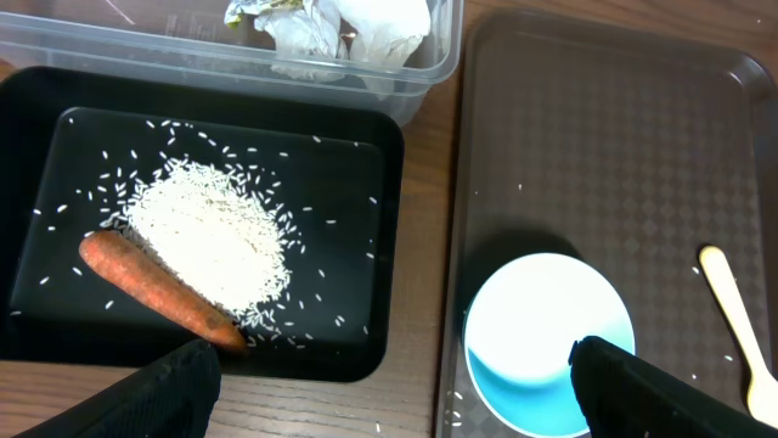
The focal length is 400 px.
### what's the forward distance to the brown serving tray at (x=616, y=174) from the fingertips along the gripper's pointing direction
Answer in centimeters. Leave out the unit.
25.5

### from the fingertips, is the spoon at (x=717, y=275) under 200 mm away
No

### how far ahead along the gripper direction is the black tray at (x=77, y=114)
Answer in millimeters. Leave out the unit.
230

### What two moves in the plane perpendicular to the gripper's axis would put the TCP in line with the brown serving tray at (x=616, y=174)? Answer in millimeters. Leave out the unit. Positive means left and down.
(-196, 43)

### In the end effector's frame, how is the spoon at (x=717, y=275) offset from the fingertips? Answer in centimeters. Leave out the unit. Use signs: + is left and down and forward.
(-27.5, 11.5, 20.5)

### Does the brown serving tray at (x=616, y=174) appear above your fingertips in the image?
Yes

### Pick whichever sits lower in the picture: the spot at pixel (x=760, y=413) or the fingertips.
The spot at pixel (x=760, y=413)

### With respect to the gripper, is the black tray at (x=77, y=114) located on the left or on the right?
left

